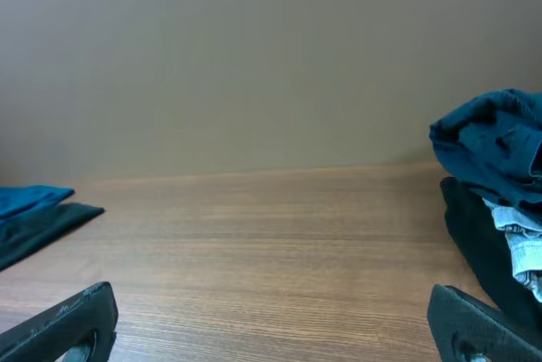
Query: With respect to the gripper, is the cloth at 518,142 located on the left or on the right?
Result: right
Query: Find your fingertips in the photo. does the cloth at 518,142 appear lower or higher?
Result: higher
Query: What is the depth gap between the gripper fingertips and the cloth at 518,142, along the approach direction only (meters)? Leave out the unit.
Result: 0.210
